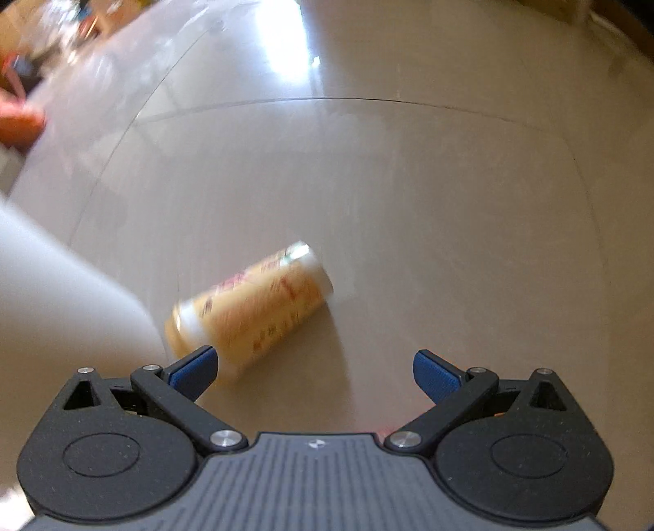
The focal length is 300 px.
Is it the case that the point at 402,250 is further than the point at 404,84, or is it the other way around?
the point at 404,84

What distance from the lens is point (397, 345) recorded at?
26.9cm

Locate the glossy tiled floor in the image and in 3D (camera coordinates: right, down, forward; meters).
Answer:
(408, 204), at (0.104, -0.084, 0.311)

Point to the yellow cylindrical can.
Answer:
[249,306]

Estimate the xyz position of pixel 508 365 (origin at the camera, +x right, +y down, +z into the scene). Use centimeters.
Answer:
(18.9, 7.9, 24.3)

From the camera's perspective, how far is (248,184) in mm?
354

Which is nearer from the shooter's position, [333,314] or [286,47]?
[333,314]

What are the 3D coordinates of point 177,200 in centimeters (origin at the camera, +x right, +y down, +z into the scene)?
(-17.6, -10.7, 36.8)

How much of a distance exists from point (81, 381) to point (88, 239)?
0.428 metres

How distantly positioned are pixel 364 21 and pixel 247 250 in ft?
1.825

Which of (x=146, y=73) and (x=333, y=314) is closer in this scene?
(x=333, y=314)

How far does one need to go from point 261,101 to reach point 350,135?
163mm

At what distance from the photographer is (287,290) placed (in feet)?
0.784

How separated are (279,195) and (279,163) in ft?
0.158

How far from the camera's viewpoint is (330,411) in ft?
0.855

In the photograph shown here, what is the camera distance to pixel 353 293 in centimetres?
29.1

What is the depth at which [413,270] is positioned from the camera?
28.8cm

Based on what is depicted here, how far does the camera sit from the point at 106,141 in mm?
465

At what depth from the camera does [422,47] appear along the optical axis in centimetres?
40.4
